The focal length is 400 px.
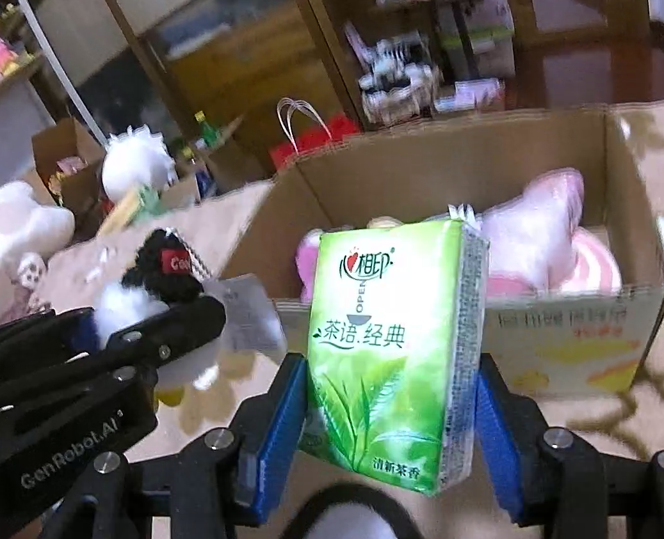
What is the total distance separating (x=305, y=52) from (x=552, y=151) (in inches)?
50.96

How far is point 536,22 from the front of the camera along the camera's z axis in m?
1.476

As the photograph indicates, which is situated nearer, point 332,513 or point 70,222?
point 332,513

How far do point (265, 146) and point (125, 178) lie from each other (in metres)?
0.727

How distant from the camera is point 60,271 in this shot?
0.745 metres

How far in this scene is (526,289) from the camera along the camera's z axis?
17.2 centimetres

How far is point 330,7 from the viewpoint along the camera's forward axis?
44.63 inches

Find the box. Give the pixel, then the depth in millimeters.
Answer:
(454,158), 261 millimeters

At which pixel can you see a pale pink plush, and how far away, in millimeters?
(538,241), 185 millimeters

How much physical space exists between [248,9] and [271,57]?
0.219 meters

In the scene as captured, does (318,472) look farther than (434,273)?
Yes

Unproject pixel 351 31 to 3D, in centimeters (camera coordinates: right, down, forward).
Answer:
(4.7, -89.3, 129.1)

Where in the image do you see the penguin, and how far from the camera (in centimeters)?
(153,292), 15.5 centimeters

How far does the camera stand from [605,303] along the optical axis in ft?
0.411

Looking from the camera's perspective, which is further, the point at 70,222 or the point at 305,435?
the point at 70,222

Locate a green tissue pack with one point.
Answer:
(390, 350)

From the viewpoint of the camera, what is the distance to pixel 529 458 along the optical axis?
0.066m

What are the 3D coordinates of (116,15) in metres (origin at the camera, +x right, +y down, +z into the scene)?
(-0.886, -0.963, 1.136)

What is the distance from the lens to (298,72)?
134.8cm

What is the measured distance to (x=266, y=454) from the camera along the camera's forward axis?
77 mm

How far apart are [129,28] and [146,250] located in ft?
5.115
